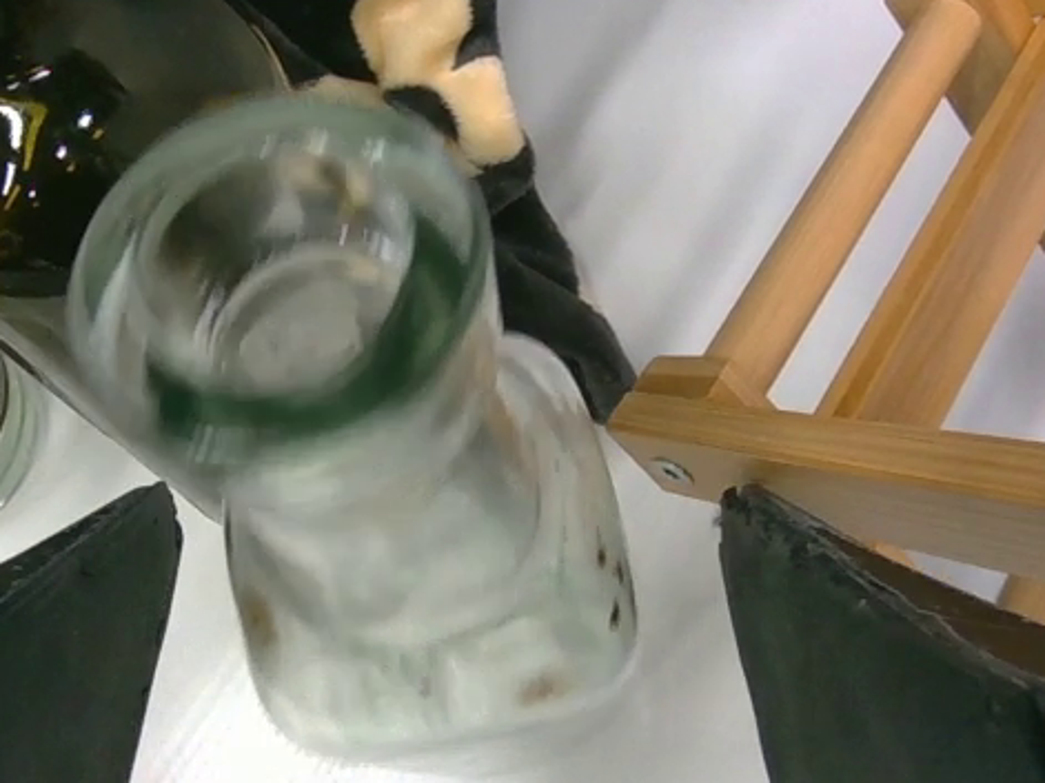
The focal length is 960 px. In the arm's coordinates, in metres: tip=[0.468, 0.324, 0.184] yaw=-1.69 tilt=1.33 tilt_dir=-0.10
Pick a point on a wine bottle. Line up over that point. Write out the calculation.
Wine bottle: pixel (41, 60)
Spot straight below the gripper: (446, 503)
Gap right in the picture: about -0.053 m
Gap up in the picture: about 0.051 m
Picture right, in the arm's axes = (cos(yaw), sin(yaw)) = (cos(-1.69), sin(-1.69)) = (-0.119, -0.993)
Picture up, in the arm's axes = (-sin(yaw), cos(yaw)) = (0.993, -0.119)
Move = gap right * picture right + gap up * picture up = -0.053 * (-0.119, -0.993) + 0.051 * (0.993, -0.119) = (0.057, 0.047) m
Target = tip + move = (0.468, 0.324) + (0.057, 0.047) = (0.525, 0.371) m
Length of the move = sqrt(0.057^2 + 0.047^2) = 0.074 m
Lined up before the move (within 0.02 m)? 0.074 >= 0.02, so no
